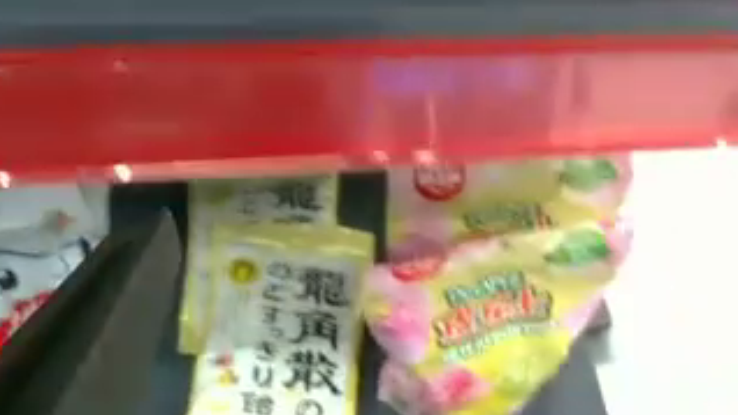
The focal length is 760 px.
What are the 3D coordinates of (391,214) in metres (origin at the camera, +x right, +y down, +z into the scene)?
(0.015, 0.005, 0.503)

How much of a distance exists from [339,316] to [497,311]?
0.541ft

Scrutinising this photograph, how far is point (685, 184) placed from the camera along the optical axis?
54.43 inches

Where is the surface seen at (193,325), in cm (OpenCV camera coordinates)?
(-14.0, 9.6, 61.7)

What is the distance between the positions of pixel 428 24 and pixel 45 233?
48.1cm

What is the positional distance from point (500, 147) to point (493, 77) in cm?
2.4

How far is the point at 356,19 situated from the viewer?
229 mm

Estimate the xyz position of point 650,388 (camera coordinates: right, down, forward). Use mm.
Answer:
(436, 280, 1150)

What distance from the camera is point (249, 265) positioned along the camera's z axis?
64.1 centimetres

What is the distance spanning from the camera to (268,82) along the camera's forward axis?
22.8 centimetres

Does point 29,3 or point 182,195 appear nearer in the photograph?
point 29,3

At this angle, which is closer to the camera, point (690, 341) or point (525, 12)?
point (525, 12)

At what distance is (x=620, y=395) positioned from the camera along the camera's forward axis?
1146 millimetres

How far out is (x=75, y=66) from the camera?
21.9 centimetres

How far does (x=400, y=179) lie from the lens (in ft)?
1.63

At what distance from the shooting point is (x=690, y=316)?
1.23 metres

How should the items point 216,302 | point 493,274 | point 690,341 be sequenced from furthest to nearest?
1. point 690,341
2. point 216,302
3. point 493,274

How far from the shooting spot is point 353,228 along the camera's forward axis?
0.68 meters

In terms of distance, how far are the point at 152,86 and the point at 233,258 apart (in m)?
0.43

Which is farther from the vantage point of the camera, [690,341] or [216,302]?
[690,341]

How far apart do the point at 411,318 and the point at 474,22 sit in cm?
28.6

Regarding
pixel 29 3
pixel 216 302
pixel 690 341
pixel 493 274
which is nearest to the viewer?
pixel 29 3

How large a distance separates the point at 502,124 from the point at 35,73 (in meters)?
0.14
